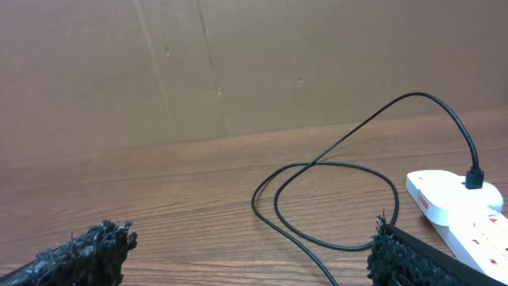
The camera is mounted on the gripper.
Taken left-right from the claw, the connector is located 230 mm right.
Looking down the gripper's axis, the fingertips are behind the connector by 157 mm.
